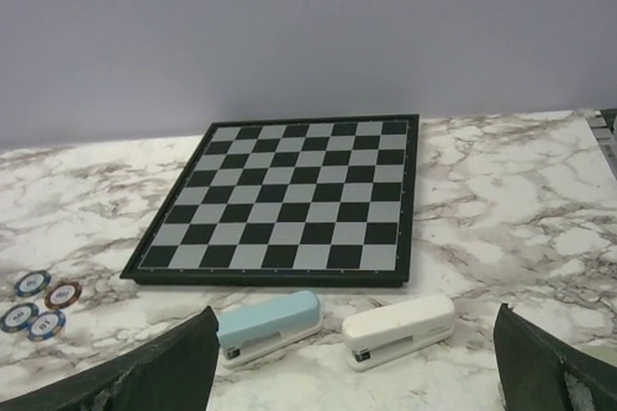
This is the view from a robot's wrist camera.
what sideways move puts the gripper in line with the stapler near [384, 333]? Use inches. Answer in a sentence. To be in line with the stapler near [384, 333], the fingertips should slide 0.6 inches to the right.
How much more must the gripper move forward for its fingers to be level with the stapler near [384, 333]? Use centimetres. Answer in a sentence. Ignoring sideways offset, the stapler near [384, 333] is ahead of the fingertips along the gripper's axis by 13.8 centimetres.
